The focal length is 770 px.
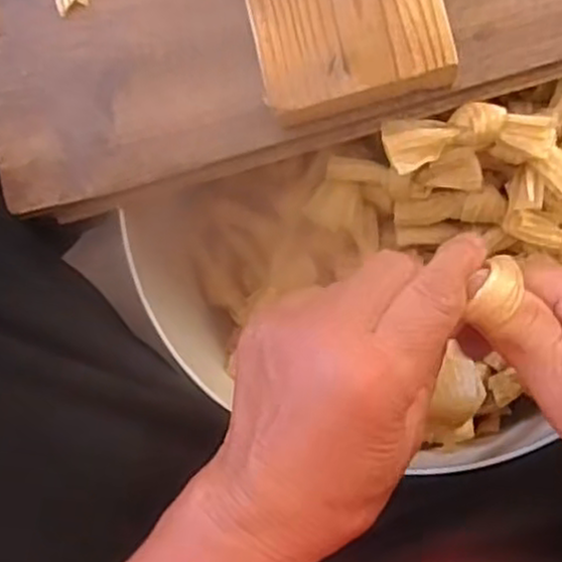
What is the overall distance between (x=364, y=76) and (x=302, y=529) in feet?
0.668

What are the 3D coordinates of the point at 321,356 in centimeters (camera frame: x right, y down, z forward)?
(1.5, 2.6, 26.7)

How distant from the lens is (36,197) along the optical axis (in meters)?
0.396

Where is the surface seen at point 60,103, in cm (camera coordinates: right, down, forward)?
(-10.9, -8.9, 40.2)

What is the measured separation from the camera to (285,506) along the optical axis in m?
0.271

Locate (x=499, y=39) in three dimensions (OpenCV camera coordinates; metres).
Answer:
(0.106, -0.115, 0.368)

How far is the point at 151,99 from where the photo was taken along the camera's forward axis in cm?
39.3

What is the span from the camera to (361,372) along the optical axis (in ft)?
0.845

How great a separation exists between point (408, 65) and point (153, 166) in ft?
0.438

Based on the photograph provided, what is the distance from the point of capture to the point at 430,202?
0.410m

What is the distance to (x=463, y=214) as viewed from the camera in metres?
0.404

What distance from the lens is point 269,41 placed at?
36.6 centimetres

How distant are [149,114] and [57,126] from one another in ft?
0.156

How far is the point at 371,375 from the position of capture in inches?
10.08

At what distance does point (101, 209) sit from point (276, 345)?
163 mm

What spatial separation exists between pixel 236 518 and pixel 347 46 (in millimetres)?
215

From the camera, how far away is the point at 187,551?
27.9 cm

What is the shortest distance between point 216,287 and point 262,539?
24.4cm
